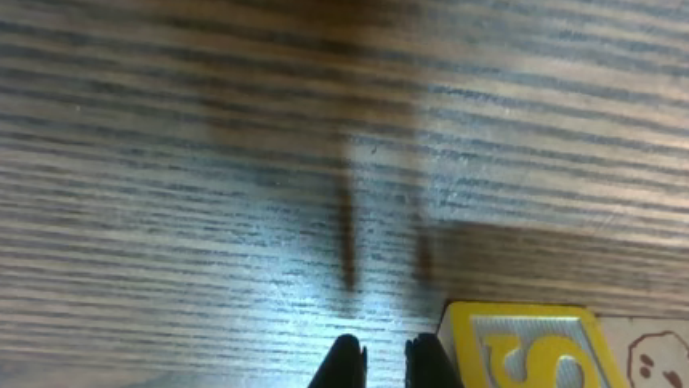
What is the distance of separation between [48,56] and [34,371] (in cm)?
7.5

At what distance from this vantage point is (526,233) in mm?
89

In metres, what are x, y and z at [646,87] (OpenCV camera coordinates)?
(0.044, -0.015, 0.072)

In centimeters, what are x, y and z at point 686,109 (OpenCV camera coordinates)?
(5.1, -1.3, 7.4)

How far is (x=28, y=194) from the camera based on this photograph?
0.08m

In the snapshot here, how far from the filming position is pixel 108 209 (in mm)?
86

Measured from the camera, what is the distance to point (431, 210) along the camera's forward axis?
0.09 metres

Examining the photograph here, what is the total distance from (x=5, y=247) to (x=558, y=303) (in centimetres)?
10.1

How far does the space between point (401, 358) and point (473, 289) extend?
25 mm

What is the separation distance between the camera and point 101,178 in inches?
3.23

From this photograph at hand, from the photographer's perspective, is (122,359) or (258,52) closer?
(258,52)

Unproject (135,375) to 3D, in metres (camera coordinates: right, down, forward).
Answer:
(-0.044, 0.039, 0.115)

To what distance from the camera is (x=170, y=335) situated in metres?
0.11

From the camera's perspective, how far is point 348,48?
0.07 meters

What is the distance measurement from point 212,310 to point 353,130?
48 millimetres

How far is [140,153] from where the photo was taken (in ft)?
0.26

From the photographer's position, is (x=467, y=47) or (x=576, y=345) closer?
(x=467, y=47)

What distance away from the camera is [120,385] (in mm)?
117

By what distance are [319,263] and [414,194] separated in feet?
0.07

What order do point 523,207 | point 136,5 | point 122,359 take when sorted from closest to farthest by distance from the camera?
point 136,5 < point 523,207 < point 122,359

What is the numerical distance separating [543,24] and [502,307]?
5.6cm

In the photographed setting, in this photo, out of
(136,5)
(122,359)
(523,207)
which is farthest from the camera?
(122,359)

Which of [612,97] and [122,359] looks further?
[122,359]
